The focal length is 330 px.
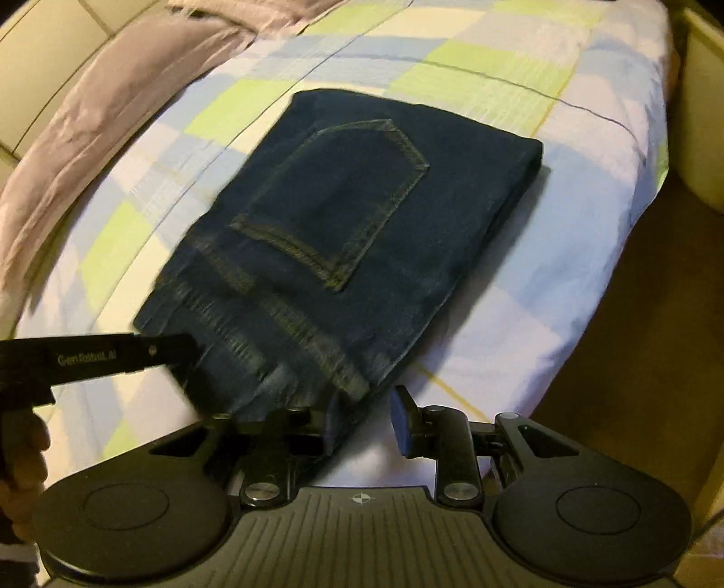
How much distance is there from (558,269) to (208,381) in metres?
0.249

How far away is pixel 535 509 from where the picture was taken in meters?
0.048

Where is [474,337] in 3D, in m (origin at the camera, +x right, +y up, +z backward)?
(0.075, -0.014, -0.208)

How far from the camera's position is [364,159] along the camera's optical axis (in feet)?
0.816

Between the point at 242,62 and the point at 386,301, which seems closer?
the point at 386,301

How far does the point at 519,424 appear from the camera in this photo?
0.084 metres

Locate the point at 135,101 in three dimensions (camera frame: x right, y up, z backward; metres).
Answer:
(-0.453, 0.438, -0.483)

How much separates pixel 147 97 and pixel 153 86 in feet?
0.088

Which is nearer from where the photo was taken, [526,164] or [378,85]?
[526,164]

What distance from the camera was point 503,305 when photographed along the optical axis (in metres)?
0.209

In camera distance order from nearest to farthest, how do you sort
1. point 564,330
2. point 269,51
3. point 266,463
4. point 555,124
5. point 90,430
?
1. point 266,463
2. point 564,330
3. point 555,124
4. point 90,430
5. point 269,51

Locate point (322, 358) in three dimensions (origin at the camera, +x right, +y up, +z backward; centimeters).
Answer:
(-1.9, -2.5, -19.6)

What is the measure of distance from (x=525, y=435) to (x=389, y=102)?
0.302 m

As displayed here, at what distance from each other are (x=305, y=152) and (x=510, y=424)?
0.879 ft

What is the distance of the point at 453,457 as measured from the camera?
0.070 metres

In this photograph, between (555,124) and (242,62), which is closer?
(555,124)

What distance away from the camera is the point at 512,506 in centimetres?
5.0

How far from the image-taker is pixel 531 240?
0.709 ft

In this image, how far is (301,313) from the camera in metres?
0.213

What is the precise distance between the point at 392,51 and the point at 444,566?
0.525 m

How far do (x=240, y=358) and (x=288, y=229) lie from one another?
0.329 ft

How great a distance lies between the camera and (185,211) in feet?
1.224

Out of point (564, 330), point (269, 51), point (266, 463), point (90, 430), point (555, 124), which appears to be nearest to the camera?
point (266, 463)
